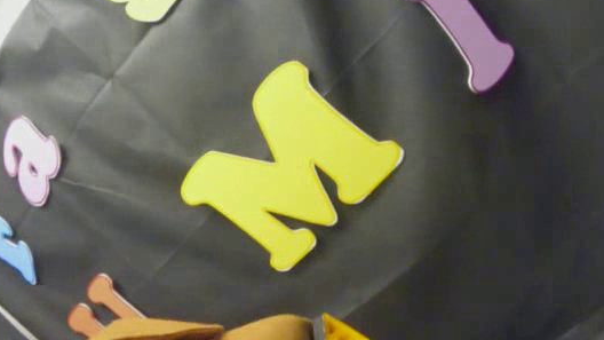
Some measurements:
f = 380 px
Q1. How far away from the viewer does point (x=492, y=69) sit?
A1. Around 64.1 centimeters.

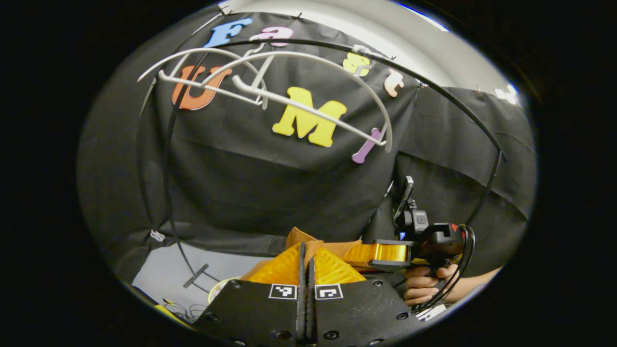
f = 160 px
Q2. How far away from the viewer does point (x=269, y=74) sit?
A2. Around 56.9 centimeters.

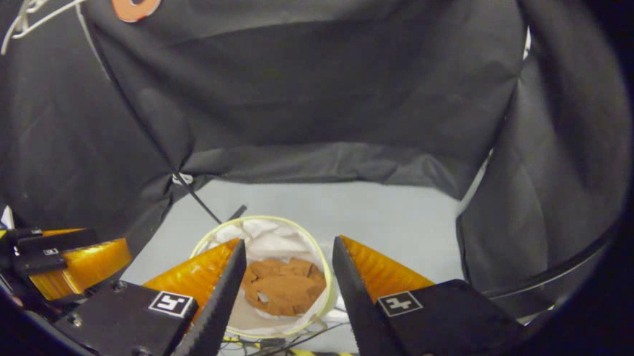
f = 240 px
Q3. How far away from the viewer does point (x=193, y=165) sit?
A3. Around 130.2 centimeters.

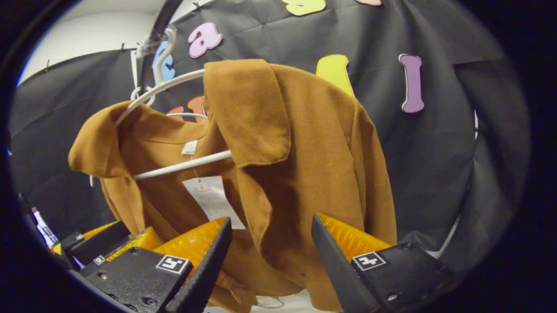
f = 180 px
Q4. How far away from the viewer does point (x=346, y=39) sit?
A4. Around 54.5 centimeters.

